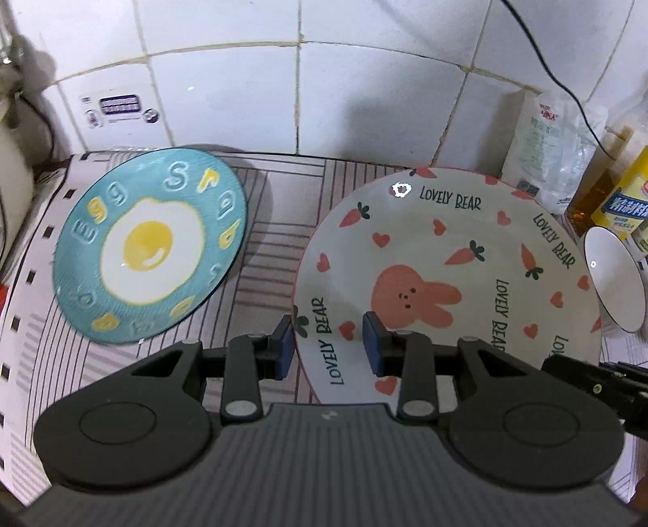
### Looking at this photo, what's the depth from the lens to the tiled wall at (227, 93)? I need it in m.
In this image, the depth of the tiled wall at (227, 93) is roughly 0.251 m.

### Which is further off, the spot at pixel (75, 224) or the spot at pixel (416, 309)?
Between the spot at pixel (75, 224) and the spot at pixel (416, 309), the greater distance from the camera belongs to the spot at pixel (75, 224).

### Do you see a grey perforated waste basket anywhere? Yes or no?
no

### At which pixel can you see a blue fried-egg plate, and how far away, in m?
(150, 243), 0.238 m

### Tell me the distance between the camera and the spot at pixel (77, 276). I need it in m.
From the look of it, the spot at pixel (77, 276) is 0.205 m from the camera.

